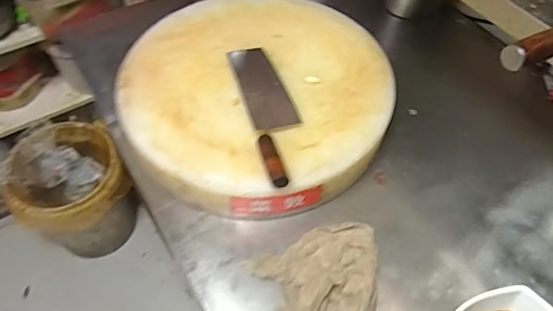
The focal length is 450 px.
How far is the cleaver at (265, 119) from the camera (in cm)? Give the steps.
Endpoints: (239, 50), (286, 185)
Actual span: about 23.1 cm
Span in pixels = sqrt((286 - 239)^2 + (185 - 50)^2) = 143 px
Depth = focal length * actual span / span in pixels = 450 * 23.1 / 143 = 72.7 cm
